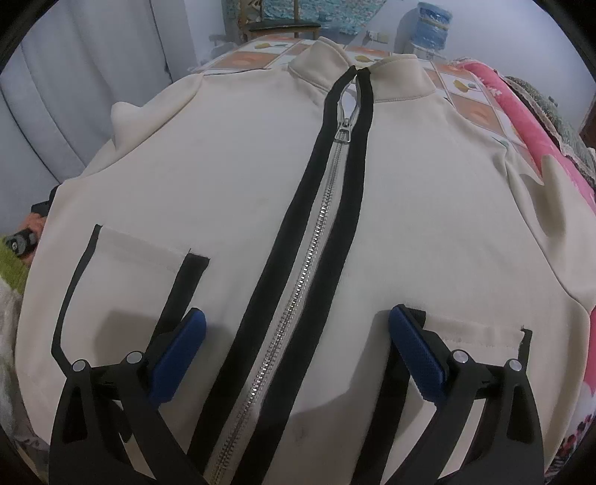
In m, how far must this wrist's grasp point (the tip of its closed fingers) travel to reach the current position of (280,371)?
0.038

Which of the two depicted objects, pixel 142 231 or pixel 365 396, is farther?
pixel 142 231

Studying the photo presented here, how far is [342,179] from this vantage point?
152 mm

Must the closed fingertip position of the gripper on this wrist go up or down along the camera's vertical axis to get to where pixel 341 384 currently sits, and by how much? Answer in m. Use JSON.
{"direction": "down", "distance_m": 0.032}

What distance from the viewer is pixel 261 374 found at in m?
0.100

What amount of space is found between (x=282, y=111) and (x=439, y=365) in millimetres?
222

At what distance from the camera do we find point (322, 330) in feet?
0.362

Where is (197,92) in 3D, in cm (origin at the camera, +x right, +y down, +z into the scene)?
(-12.0, -18.8, 21.9)

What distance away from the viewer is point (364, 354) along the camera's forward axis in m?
0.103

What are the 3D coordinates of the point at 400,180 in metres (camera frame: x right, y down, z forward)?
(0.079, -0.048, 0.153)

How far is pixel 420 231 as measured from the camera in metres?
0.134

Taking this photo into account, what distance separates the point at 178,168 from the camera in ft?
0.519

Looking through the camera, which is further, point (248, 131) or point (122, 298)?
point (248, 131)

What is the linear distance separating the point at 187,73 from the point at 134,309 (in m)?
1.811

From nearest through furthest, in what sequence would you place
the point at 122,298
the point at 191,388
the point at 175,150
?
1. the point at 191,388
2. the point at 122,298
3. the point at 175,150

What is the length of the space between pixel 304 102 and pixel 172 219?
0.170 m

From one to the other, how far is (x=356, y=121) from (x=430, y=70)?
351 mm

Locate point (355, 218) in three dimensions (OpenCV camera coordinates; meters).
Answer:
(0.038, -0.017, 0.138)

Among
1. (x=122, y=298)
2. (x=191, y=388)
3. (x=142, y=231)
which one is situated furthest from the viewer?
(x=142, y=231)

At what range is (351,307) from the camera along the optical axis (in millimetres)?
114

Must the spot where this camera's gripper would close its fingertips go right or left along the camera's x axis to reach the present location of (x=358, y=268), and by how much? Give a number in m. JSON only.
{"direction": "right", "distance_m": 0.034}

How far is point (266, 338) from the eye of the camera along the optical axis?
10.9cm

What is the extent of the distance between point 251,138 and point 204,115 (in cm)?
7.3

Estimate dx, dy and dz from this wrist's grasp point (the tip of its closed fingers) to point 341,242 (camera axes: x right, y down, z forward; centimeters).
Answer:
(2.6, -3.8, 0.2)

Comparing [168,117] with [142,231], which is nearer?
[142,231]

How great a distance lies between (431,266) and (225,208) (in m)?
0.134

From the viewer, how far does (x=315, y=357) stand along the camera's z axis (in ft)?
0.341
